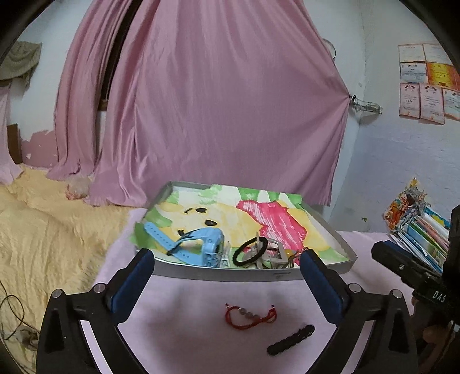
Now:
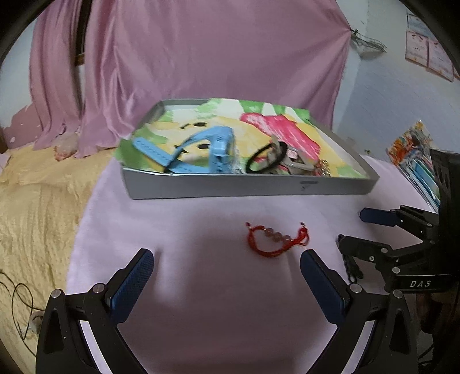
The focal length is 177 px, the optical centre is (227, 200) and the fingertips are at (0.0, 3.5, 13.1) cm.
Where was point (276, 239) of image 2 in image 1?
[248, 316]
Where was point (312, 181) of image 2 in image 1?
[284, 272]
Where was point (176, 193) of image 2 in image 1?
[175, 275]
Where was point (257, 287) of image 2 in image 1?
[227, 349]
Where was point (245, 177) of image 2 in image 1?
[228, 270]
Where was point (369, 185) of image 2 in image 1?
[346, 266]
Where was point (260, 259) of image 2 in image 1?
[233, 331]
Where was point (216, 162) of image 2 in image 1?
[206, 257]
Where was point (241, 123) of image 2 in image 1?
[237, 210]
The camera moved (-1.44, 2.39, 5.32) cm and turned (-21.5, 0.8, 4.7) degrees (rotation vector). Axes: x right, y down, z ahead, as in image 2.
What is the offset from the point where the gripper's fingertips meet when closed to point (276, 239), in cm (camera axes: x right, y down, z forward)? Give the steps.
Same point in image 1: (248, 316)
Lens distortion: too large to triangulate
Depth by eye ≈ 14.5 cm
Right of the camera ≈ 4.2 cm
Down from the camera ≈ 3.3 cm
Offset = (right, down, depth) − fingertips = (4.2, 3.3, 14.5) − (0.0, 3.5, 13.1) = (4.2, -0.2, 1.4) cm
Would the fingertips close on that exact spot? maybe
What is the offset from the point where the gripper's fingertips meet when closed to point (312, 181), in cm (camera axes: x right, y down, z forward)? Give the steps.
Same point in image 1: (284, 272)
Lens distortion: noticeable, but triangulation still works here
Without the rotation = (284, 272) rotated by (21.5, -0.8, -4.7) degrees = (280, 198)
Disparity in x = 280 − 312 = -32 px
Pixels from centre = 280 − 227 = 53 px
Depth = (focal length × move right − pixels from centre × move ahead) / disparity = (177 × (-1.44) − 53 × 5.32) / (-32) = (-254.88 − 281.96) / (-32) = -536.84 / (-32) = 16.8 cm
Right of the camera ≈ 8.8 cm
Down from the camera ≈ -2.0 cm
Offset = (right, down, depth) − fingertips = (8.8, -2.0, 16.8) − (0.0, 3.5, 13.1) = (8.8, -5.5, 3.7) cm
Would the fingertips close on that exact spot? no
